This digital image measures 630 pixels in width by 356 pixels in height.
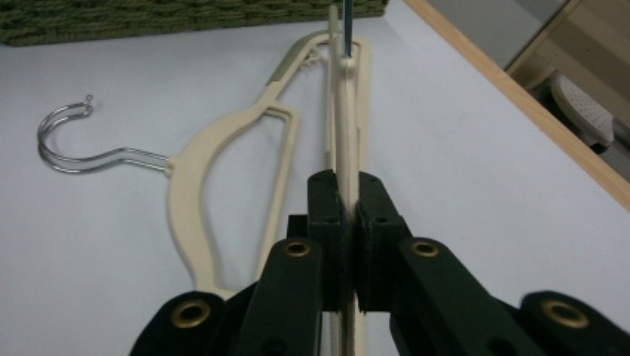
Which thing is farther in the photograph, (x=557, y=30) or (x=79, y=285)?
(x=557, y=30)

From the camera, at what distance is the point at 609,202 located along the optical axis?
1.030ft

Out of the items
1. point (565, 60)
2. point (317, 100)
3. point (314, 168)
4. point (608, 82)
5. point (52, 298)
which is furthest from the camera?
point (565, 60)

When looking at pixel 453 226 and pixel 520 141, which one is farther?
pixel 520 141

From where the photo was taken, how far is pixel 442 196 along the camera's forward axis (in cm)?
26.0

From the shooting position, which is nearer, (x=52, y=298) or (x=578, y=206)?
(x=52, y=298)

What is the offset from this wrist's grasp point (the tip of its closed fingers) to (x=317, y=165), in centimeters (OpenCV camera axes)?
(-0.7, -1.6, 13.1)

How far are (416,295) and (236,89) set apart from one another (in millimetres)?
238

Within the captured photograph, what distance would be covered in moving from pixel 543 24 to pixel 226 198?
4.578ft

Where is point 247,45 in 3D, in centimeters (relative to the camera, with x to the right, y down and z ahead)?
(-6.2, -12.3, 29.9)

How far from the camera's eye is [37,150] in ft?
0.627

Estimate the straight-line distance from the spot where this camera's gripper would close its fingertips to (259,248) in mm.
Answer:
99

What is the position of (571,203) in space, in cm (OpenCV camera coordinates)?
(23.9, 2.4, 29.8)

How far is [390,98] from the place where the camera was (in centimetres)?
31.3

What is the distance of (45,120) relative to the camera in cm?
20.1

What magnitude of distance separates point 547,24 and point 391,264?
145.7 centimetres

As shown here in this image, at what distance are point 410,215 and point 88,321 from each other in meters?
0.203

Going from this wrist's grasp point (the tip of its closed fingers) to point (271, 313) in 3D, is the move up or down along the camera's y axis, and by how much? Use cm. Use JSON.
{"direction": "down", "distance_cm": 1.6}

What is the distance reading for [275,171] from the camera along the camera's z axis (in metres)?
0.229

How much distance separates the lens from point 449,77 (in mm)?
364

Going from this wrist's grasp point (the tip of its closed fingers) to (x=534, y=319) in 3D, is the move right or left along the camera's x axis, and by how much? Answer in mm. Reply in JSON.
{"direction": "right", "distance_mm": 29}

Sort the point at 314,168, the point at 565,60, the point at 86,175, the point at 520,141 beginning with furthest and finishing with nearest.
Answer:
the point at 565,60 > the point at 520,141 > the point at 314,168 > the point at 86,175

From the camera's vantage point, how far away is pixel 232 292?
0.172m

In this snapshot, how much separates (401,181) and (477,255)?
0.253 feet

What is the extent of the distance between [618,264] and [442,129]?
183 millimetres

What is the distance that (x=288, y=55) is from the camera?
11.84 inches

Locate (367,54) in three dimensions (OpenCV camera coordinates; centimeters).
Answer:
(5.5, -12.8, 33.3)
